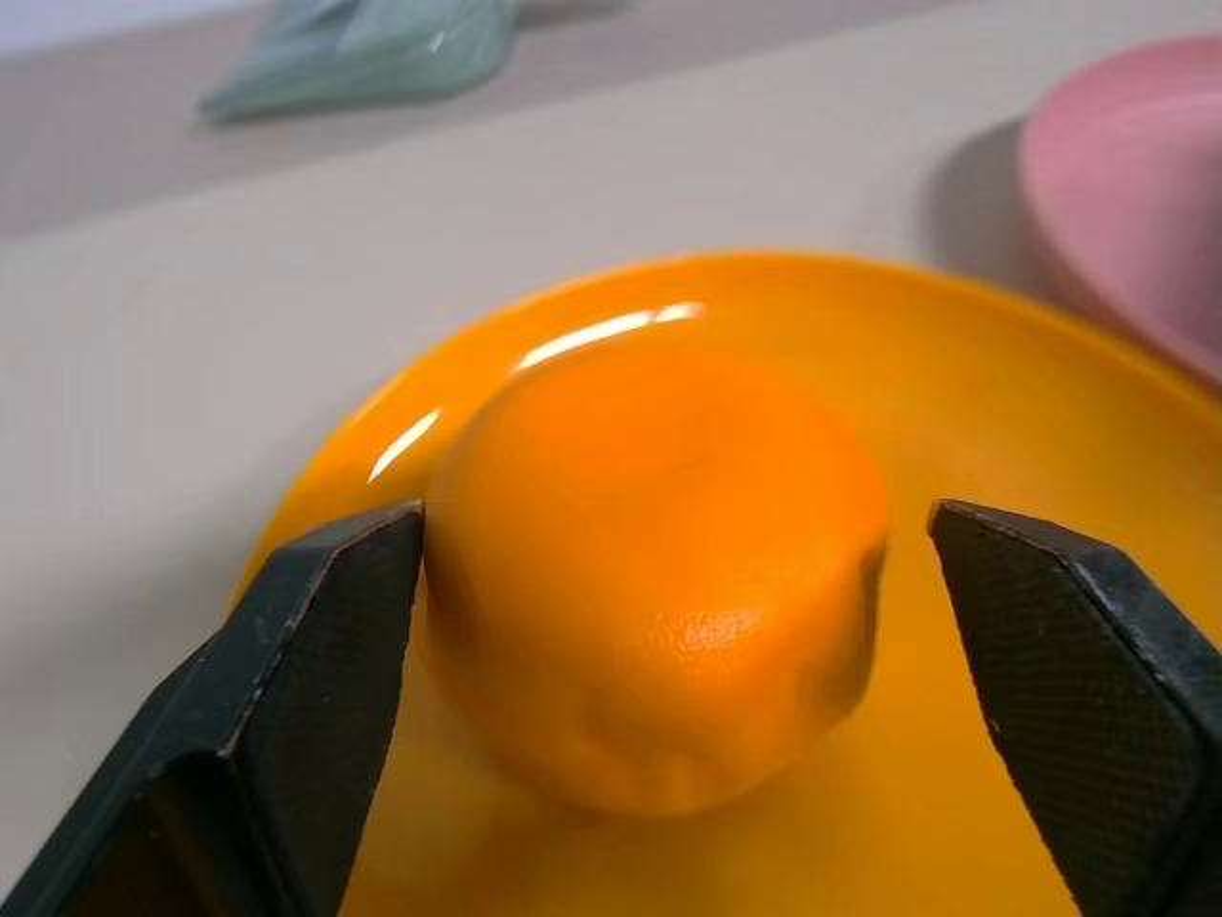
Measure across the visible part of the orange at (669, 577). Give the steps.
Physical size ≈ 5.8 cm
Edges: (430, 577), (881, 577)
Apparent size = 881 - 430 = 451 px
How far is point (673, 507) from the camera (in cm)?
8.8
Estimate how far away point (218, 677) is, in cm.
6.1
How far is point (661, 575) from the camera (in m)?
0.08
